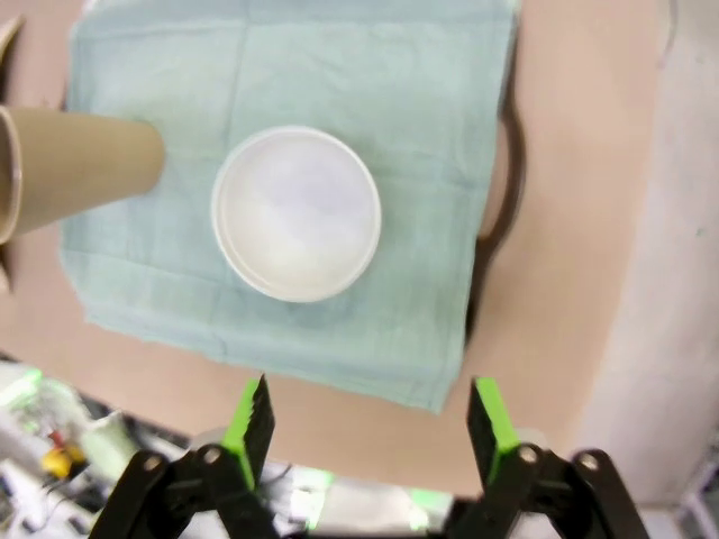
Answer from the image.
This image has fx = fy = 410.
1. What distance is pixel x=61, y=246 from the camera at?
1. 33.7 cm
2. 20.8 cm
1
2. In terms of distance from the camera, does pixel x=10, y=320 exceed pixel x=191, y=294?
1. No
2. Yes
2
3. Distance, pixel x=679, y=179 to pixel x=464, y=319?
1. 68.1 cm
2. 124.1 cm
2
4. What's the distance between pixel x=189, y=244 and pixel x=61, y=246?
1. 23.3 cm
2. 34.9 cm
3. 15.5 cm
3
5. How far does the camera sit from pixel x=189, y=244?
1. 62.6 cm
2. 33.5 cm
2
